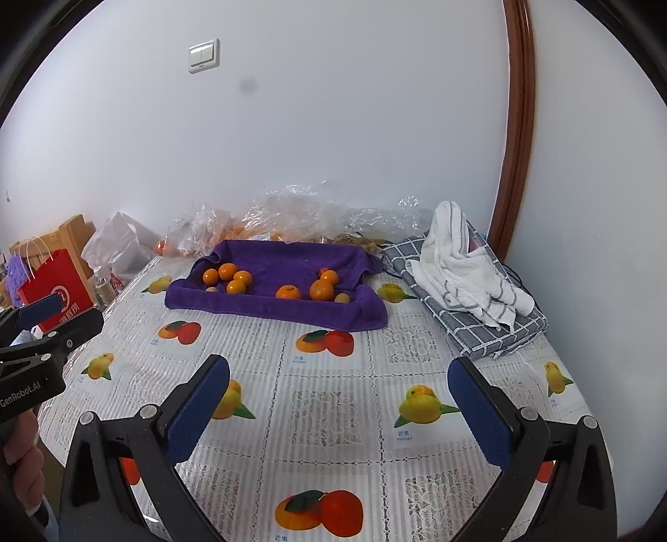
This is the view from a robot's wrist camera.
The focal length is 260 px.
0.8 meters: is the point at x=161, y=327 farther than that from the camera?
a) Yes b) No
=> b
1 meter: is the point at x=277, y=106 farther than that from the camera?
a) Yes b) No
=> b
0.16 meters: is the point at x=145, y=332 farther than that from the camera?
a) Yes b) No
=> a
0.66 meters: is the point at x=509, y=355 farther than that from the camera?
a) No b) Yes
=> a
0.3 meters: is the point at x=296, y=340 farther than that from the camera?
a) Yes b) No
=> a
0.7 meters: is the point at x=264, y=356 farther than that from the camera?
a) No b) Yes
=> a
